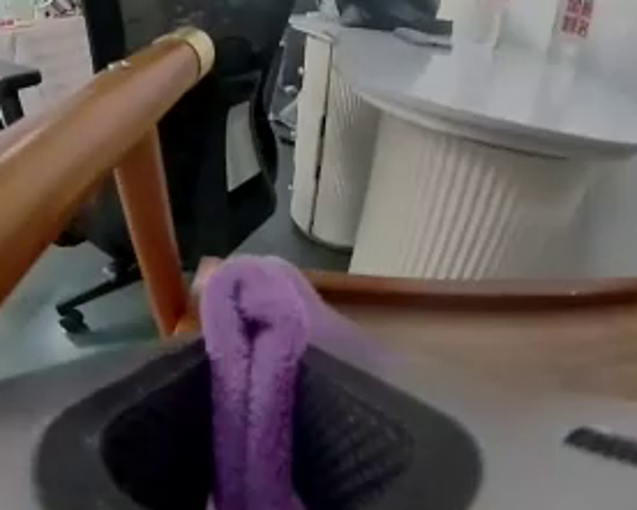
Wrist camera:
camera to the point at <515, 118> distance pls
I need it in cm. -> Roughly 23.8 cm.
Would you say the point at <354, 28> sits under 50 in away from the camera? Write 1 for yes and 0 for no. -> 1
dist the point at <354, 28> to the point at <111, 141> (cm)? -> Roughly 77.2 cm.
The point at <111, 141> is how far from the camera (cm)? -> Roughly 8.7 cm.
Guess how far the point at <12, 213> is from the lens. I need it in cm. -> Roughly 5.7 cm.
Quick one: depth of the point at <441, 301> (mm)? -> Roughly 207 mm.
